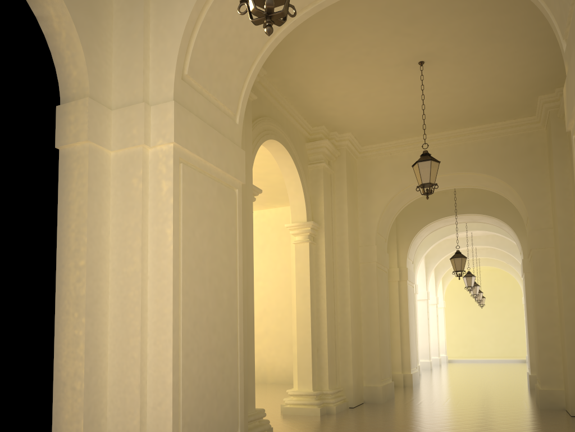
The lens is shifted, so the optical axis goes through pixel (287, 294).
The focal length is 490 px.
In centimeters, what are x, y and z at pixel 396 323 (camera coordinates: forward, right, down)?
(1667, 370, 99)

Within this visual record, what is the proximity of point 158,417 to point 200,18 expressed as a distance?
406cm

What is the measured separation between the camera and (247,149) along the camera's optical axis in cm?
802

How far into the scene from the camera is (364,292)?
41.7 feet

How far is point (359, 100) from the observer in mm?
10335

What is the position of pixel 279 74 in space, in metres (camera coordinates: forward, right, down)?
(9.27, -0.15, -4.14)

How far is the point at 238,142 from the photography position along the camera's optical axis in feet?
20.1

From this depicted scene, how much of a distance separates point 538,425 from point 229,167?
23.5 feet

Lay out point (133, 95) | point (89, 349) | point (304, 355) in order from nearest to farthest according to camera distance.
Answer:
point (89, 349) < point (133, 95) < point (304, 355)

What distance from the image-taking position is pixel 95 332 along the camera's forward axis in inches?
187

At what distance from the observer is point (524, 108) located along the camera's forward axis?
1083cm

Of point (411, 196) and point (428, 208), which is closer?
point (411, 196)

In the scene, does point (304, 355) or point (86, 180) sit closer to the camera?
point (86, 180)

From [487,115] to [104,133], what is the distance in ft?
30.2

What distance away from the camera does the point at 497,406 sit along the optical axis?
11.4 meters

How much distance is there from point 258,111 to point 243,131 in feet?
7.20

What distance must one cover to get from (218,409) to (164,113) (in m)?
3.13

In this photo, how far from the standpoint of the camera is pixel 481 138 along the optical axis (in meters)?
11.8

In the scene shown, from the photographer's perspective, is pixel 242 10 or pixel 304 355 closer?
pixel 242 10

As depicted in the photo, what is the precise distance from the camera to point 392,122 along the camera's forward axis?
11.4 meters

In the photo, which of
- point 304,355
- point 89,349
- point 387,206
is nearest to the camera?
point 89,349

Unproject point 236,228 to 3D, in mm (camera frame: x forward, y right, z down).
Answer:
(5966, -623, -798)

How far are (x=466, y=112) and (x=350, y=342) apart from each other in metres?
5.83
